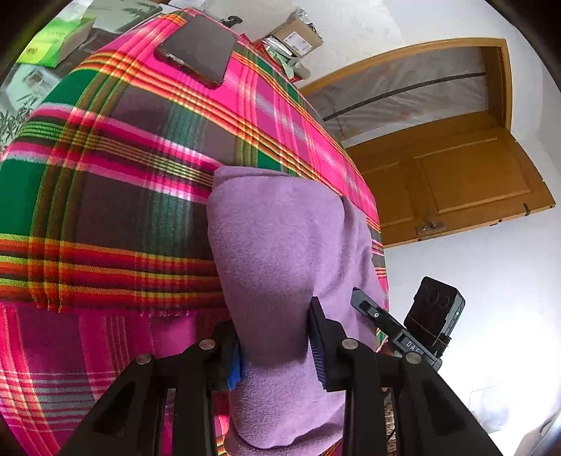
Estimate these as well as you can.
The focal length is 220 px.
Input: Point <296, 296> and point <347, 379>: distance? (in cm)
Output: 5.3 centimetres
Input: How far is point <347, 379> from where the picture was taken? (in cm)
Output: 6.3 centimetres
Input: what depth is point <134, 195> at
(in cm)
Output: 11.4 centimetres
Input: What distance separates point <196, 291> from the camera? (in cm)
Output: 14.2 centimetres
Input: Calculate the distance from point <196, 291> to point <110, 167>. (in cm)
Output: 10.5 centimetres
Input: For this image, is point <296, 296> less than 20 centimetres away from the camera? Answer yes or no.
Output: yes
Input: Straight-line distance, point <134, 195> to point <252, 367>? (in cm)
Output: 12.5 centimetres
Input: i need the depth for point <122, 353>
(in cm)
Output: 8.9 centimetres
